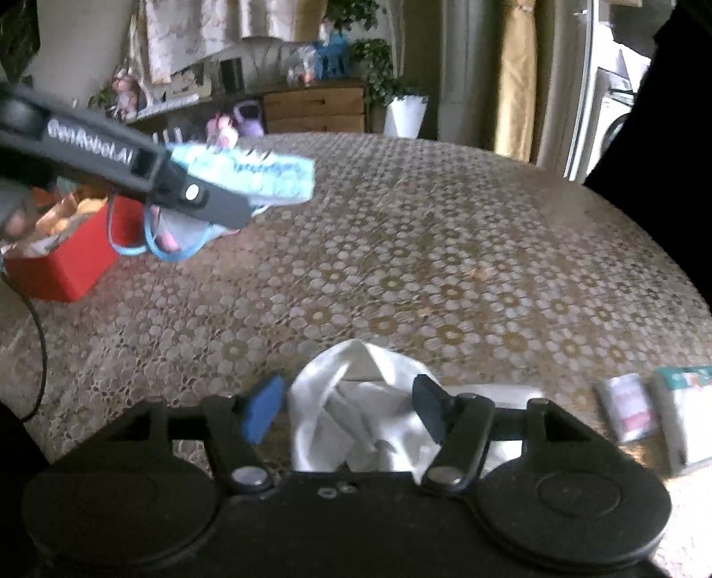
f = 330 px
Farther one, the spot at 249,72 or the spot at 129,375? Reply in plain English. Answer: When the spot at 249,72 and the spot at 129,375 are compared by camera distance, the farther is the spot at 249,72.
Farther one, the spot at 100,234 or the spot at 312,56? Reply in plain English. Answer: When the spot at 100,234 and the spot at 312,56 are compared by camera distance, the farther is the spot at 312,56.
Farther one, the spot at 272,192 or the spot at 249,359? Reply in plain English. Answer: When the spot at 272,192 and the spot at 249,359 are compared by camera distance, the farther is the spot at 249,359.
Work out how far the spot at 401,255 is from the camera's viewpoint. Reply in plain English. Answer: The camera depth at the spot at 401,255 is 299 mm.
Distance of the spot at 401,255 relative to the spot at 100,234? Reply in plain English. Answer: The estimated distance from the spot at 401,255 to the spot at 100,234 is 334 mm.
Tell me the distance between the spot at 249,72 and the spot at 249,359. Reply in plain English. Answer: Straight-line distance, the spot at 249,72 to the spot at 249,359: 2020 mm.
